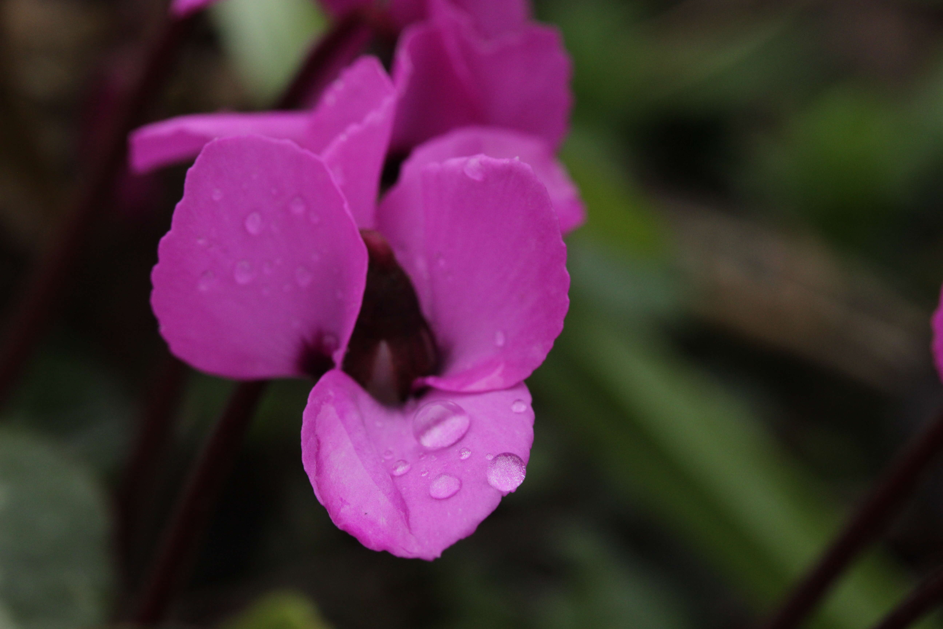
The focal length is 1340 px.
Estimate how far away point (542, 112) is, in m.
0.075
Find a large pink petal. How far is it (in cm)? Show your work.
Pixel: (258, 262)
Edge pixels: (251, 377), (266, 138)
Span in the image = sqrt((266 - 251)**2 + (377 - 138)**2) = 239 px
Physical span ~ 1.1 cm
Depth = focal length * physical span / span in the image = 1340 * 1.1 / 239 = 6.2 cm
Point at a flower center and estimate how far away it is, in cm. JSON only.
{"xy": [389, 329], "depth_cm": 6.3}
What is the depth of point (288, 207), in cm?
5.9
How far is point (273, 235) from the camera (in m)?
0.060
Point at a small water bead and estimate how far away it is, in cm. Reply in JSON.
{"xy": [440, 424], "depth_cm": 6.0}
